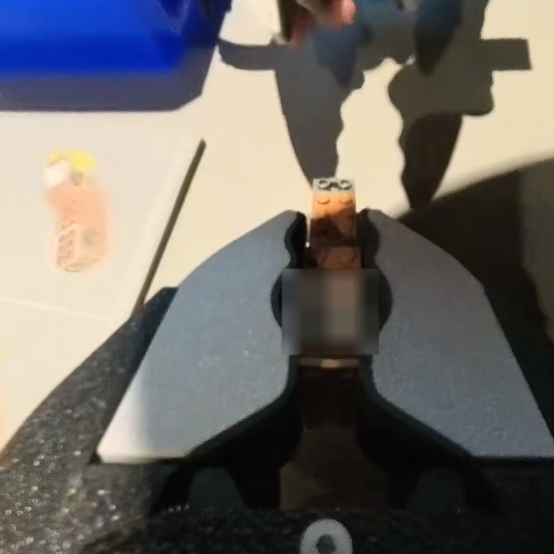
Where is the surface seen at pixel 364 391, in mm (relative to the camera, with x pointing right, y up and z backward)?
(15, -19, -72)

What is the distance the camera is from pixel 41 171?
224 millimetres

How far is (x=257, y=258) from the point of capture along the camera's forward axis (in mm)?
105

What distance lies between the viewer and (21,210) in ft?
0.71

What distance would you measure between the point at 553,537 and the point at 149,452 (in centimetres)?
5.5

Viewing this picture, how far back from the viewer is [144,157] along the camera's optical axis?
214mm

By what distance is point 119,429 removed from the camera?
0.07m

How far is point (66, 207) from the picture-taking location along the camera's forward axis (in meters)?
0.21

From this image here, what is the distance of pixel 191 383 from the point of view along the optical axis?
0.250 feet

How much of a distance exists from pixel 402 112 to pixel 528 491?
0.18 metres

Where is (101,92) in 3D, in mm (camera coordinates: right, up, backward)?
(-92, 101, -243)

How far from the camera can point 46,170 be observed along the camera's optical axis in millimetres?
224

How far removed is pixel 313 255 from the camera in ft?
0.42

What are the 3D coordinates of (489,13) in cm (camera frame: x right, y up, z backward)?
(11.3, 14.1, -21.0)
